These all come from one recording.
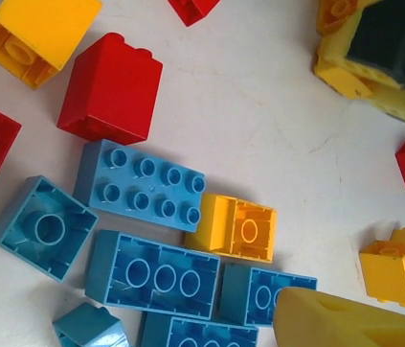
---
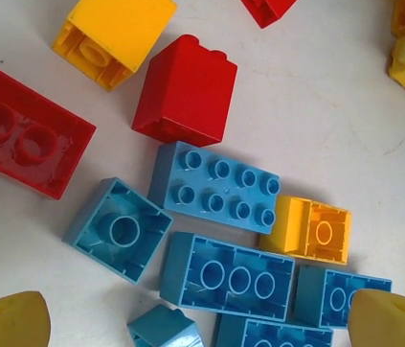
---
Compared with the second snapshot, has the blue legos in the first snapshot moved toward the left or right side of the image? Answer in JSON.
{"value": "left"}
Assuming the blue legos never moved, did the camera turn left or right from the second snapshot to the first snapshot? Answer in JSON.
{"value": "right"}
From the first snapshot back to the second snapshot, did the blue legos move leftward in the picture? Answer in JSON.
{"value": "no"}
